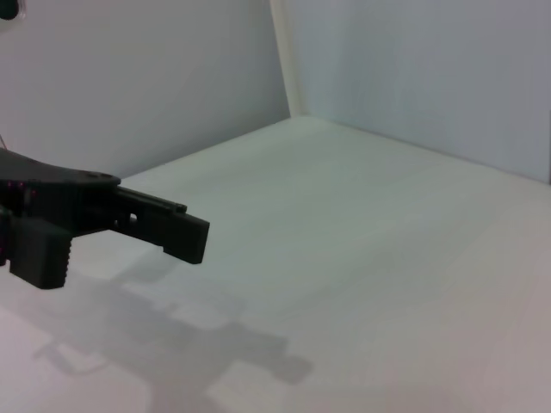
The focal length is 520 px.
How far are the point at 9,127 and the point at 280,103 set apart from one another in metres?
0.346

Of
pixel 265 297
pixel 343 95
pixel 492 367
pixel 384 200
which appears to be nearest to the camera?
pixel 492 367

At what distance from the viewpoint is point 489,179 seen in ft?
1.627

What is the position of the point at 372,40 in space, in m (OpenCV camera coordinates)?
(0.096, -0.178, 0.555)

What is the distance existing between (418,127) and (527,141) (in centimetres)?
12.6

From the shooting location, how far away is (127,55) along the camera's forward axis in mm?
612

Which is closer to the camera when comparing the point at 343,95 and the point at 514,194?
the point at 514,194

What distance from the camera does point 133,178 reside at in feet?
2.171

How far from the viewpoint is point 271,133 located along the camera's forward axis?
0.732 metres

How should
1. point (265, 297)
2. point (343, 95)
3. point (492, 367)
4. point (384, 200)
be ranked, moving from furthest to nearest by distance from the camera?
point (343, 95), point (384, 200), point (265, 297), point (492, 367)

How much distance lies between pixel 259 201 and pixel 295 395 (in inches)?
10.71

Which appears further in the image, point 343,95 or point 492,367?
point 343,95

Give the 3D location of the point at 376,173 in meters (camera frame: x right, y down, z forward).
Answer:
(0.102, -0.037, 0.556)

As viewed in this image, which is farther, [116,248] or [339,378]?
[116,248]

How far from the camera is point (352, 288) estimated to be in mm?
391

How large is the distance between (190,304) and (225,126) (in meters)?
0.353

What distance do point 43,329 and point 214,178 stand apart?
10.87 inches

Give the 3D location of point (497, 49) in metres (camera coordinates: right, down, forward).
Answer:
(0.180, -0.132, 0.438)

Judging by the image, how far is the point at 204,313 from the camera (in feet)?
1.307

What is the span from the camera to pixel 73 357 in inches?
15.01

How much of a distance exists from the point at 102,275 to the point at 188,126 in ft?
0.882

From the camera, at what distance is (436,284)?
37.8cm

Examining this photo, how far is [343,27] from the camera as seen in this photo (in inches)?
23.07
